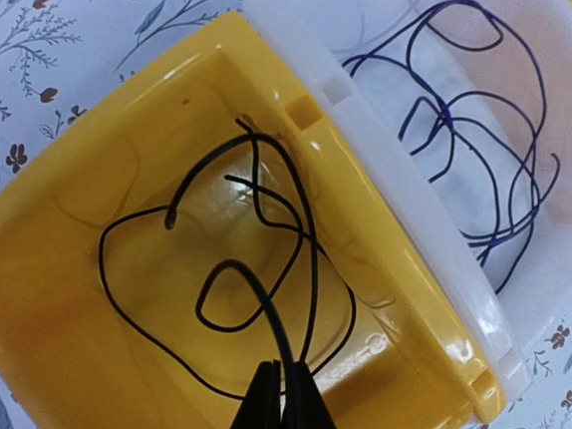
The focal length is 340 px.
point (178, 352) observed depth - 14.6 centimeters.
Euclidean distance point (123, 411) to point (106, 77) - 15.5 centimeters.
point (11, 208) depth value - 7.1 centimeters.
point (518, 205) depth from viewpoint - 15.8 centimeters.
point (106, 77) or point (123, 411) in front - Point (123, 411).
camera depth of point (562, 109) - 11.0 centimeters.
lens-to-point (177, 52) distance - 7.5 centimeters.
